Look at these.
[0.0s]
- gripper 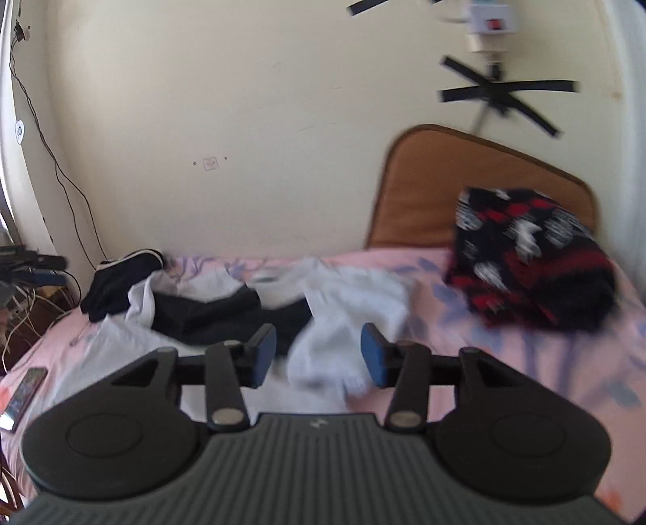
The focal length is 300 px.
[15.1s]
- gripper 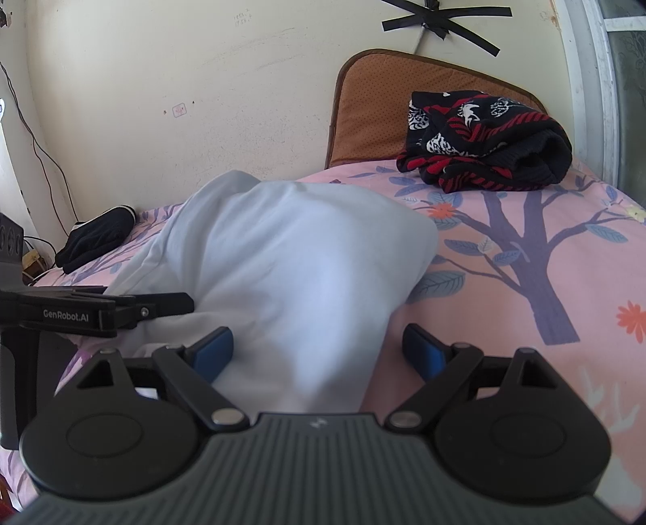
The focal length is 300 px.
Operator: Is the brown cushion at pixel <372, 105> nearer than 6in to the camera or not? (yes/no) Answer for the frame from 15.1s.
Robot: no
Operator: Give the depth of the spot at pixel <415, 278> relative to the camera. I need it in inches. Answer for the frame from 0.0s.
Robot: Looking through the camera, the spot at pixel <415, 278> is about 13.0in away.
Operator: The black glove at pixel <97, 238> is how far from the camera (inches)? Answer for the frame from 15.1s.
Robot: From where the picture was taken, the black glove at pixel <97, 238> is about 18.1in away.
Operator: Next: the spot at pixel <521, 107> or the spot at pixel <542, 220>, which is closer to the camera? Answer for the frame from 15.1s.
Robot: Between the spot at pixel <521, 107> and the spot at pixel <542, 220>, the one that comes first in depth is the spot at pixel <542, 220>.
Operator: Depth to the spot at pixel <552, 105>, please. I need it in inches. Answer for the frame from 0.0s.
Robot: Looking through the camera, the spot at pixel <552, 105> is about 9.3in away.
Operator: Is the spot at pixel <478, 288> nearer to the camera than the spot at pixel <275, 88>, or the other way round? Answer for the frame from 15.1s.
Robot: Comparing the spot at pixel <275, 88> with the spot at pixel <478, 288>, the nearer to the camera is the spot at pixel <478, 288>.
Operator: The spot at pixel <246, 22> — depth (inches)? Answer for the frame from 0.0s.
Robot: The camera sees the spot at pixel <246, 22> at a depth of 11.9in.
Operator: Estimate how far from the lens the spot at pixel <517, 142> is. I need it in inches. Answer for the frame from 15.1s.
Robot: The distance between the lens and the spot at pixel <517, 142> is 7.9in.
